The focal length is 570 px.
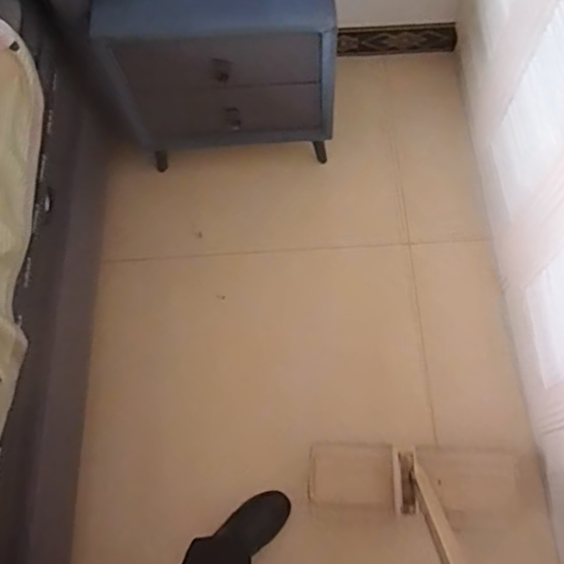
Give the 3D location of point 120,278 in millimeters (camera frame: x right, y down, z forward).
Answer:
(-391, -10, 1424)

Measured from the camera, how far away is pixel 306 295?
1.415 metres

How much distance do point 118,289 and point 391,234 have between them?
2.234 ft

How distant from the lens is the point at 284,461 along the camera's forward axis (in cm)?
132.4

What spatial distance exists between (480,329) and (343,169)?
20.55 inches

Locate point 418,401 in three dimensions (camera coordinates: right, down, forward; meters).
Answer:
(0.313, 0.272, 1.292)

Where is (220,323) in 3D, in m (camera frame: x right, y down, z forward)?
(-0.148, 0.101, 1.407)

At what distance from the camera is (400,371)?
52.40 inches

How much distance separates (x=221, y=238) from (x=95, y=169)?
0.338 metres

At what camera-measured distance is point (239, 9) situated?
43.36 inches

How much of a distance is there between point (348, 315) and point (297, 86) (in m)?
0.549

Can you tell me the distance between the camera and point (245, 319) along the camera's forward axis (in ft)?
4.617

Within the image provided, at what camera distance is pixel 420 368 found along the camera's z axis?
132.1 centimetres

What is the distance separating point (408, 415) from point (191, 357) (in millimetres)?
528

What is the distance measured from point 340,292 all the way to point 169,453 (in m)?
0.548

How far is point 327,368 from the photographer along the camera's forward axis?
137.0 cm

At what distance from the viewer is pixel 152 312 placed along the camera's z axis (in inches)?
55.72

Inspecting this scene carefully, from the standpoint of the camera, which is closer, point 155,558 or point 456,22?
point 155,558

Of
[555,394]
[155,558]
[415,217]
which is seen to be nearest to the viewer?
[555,394]

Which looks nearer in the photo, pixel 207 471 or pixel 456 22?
pixel 207 471

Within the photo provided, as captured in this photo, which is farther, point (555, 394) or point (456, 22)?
point (456, 22)

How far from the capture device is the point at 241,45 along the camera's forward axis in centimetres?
113.5

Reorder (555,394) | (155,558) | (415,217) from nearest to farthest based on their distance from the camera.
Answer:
1. (555,394)
2. (155,558)
3. (415,217)
